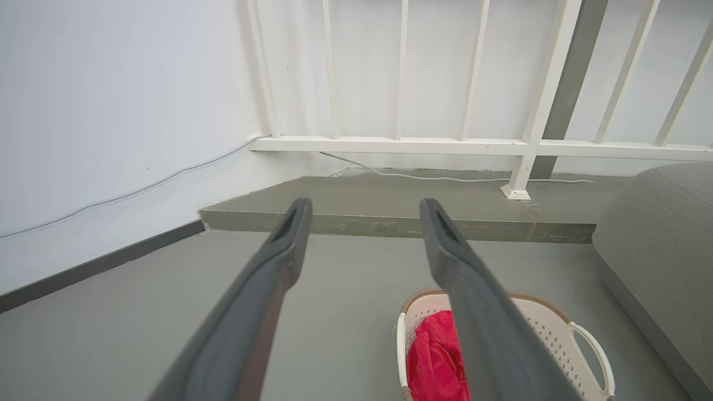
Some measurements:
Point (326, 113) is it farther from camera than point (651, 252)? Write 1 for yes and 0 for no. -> 1
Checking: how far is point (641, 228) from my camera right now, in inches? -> roughly 19.8 inches
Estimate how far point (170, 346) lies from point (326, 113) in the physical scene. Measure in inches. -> roughly 29.1 inches
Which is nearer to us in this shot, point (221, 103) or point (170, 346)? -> point (170, 346)
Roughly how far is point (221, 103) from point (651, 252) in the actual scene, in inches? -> roughly 41.3 inches
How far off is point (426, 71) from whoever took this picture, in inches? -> roughly 30.4 inches
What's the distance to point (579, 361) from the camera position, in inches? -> roughly 15.8 inches
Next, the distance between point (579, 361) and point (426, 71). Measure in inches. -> roughly 28.6 inches
